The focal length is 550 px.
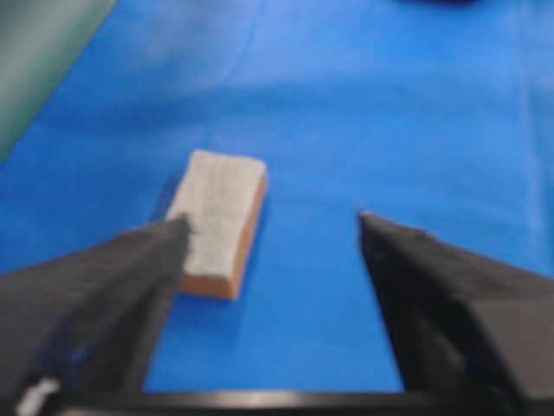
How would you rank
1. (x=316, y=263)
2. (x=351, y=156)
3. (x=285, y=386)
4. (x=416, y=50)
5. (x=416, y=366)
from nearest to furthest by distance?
(x=416, y=366), (x=285, y=386), (x=316, y=263), (x=351, y=156), (x=416, y=50)

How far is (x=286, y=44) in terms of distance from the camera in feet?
1.824

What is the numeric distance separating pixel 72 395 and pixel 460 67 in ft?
1.658

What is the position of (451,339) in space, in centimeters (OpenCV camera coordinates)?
(3.3, 2.4, 9.9)

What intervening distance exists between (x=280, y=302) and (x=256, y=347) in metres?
0.035

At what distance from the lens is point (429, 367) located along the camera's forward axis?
0.407ft

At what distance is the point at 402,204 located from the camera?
41.7 centimetres

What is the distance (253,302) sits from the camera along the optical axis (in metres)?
0.368

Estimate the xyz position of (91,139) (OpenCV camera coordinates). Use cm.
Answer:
(-15.1, -5.6, 47.3)

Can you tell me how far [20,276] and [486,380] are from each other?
0.085m

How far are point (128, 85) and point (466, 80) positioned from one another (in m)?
0.315

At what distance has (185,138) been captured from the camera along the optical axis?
1.553 ft

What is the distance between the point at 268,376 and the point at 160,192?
0.172 meters

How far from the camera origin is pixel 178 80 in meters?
0.524

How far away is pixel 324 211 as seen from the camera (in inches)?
16.43

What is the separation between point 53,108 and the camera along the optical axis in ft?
1.637

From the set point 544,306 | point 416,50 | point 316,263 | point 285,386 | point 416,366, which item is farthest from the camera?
point 416,50

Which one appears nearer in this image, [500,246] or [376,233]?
[376,233]

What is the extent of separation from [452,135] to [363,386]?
0.764ft

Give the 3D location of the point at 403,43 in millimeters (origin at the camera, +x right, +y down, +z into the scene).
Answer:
(136, -160, 549)

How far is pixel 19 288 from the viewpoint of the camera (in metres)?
0.099

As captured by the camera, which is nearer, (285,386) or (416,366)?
(416,366)
